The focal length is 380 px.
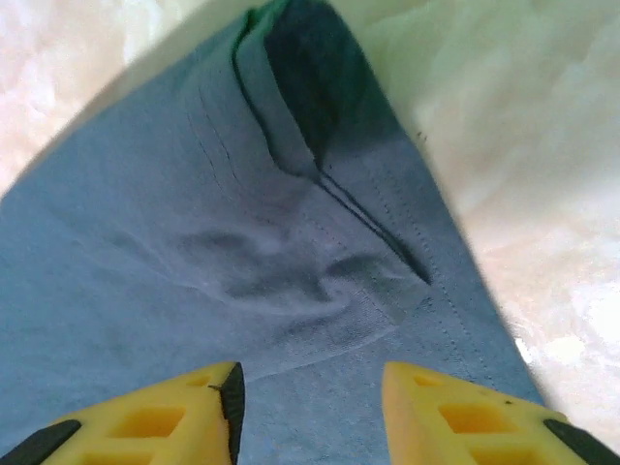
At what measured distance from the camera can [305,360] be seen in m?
0.162

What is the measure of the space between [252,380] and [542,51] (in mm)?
165

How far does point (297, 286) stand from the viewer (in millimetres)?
153

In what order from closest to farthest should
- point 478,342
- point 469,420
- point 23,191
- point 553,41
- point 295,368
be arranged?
point 469,420 < point 553,41 < point 478,342 < point 295,368 < point 23,191

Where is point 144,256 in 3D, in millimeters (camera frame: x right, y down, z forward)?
(-75, 9, 173)

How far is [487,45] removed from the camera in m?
0.110

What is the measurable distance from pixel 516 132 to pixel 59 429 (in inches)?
5.18

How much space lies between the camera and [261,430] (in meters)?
0.182

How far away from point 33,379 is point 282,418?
17.4 cm

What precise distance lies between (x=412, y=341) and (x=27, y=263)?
20.7 centimetres

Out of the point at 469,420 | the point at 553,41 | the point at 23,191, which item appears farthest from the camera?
the point at 23,191

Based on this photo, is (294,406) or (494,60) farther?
(294,406)

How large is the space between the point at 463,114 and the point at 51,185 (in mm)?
183

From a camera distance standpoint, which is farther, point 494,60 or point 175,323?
point 175,323

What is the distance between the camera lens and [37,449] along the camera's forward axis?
5.7 centimetres

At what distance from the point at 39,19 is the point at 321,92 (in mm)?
135

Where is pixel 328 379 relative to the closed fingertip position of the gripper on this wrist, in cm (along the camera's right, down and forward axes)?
(0.7, 2.5, 6.7)

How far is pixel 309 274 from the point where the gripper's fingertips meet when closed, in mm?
60

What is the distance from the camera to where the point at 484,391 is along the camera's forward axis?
0.241 feet

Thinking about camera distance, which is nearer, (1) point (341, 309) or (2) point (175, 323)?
(1) point (341, 309)

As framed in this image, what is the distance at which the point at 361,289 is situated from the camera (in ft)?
0.468

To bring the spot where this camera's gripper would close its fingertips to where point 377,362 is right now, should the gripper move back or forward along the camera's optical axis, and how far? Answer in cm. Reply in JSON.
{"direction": "forward", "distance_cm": 5.7}

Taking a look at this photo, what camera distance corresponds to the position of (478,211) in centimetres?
12.3

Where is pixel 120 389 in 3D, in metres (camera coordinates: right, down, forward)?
(-0.106, 0.085, 0.210)

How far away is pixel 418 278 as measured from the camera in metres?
0.135

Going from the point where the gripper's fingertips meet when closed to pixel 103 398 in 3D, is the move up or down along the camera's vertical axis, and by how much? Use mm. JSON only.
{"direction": "down", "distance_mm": 58}

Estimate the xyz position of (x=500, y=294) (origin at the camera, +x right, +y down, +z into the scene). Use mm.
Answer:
(64, 19, 127)
